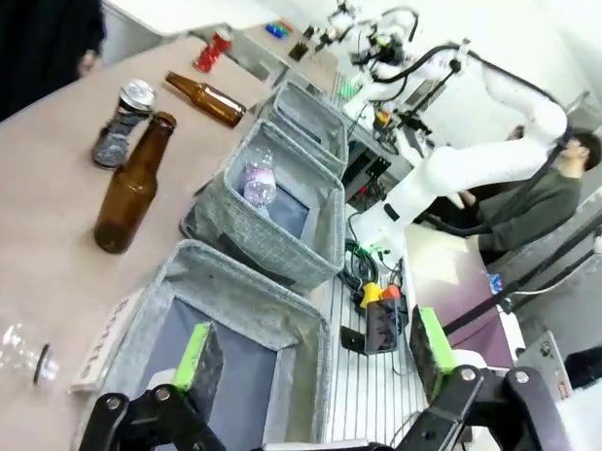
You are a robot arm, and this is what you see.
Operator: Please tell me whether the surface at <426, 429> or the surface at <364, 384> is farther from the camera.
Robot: the surface at <364, 384>
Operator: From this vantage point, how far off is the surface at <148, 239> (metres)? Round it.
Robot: 0.44 m
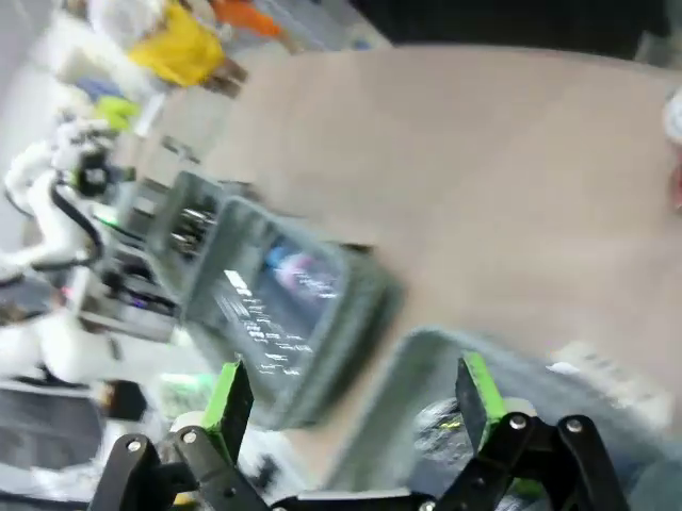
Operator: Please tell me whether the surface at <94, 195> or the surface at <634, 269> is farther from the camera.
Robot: the surface at <94, 195>
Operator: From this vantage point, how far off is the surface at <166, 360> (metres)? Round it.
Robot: 0.85 m
